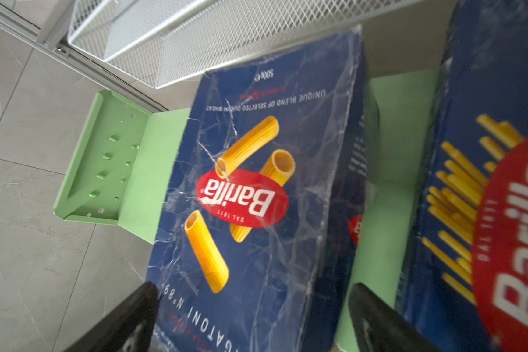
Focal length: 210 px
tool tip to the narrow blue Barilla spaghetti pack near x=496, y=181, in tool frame 4.1 in right, 1.8 in up and 0.7 in forward
